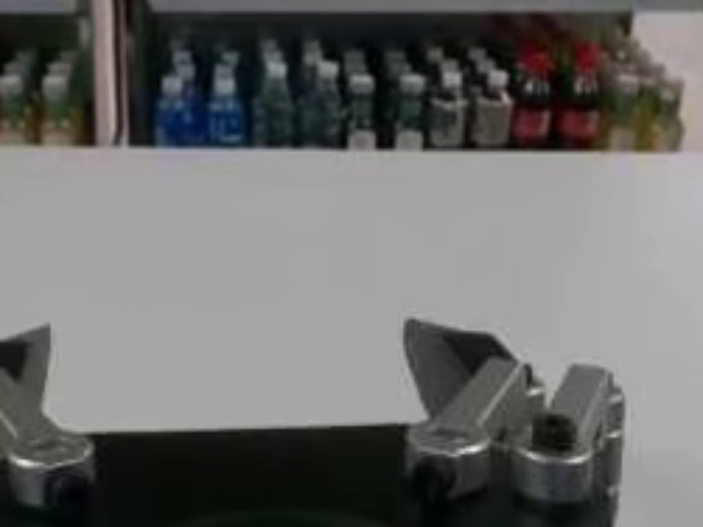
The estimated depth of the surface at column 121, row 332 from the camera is 42.9 cm.
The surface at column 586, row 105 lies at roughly 152.5 cm from the camera.
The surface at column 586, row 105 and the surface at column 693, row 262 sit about 103.7 cm from each other.
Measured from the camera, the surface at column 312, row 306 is 46.2 cm away.
